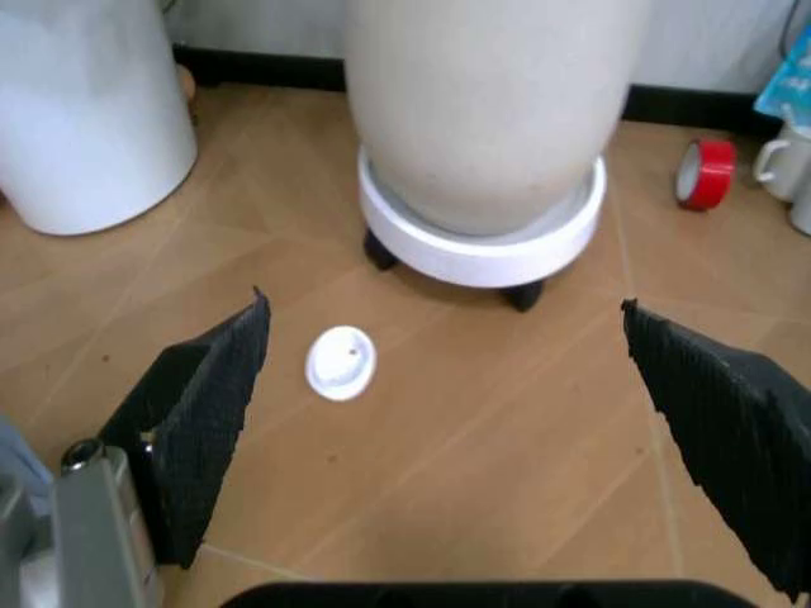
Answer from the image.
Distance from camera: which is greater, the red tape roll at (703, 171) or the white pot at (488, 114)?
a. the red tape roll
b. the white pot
a. the red tape roll
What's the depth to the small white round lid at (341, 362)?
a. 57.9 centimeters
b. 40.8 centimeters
a. 57.9 centimeters
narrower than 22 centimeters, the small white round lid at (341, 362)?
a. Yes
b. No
a. Yes
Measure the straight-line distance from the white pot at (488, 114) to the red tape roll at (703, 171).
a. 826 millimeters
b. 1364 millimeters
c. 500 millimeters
c. 500 millimeters
